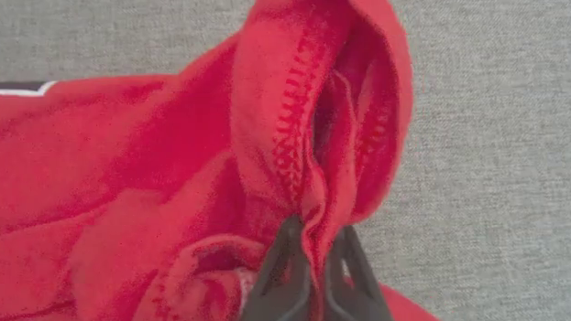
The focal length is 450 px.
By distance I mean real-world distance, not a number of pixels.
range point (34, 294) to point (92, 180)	0.04 meters
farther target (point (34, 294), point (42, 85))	Point (42, 85)
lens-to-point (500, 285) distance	0.14 meters
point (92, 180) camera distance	0.15 meters
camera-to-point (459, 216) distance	0.15 meters
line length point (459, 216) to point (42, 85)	0.15 meters
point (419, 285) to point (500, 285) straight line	0.03 meters
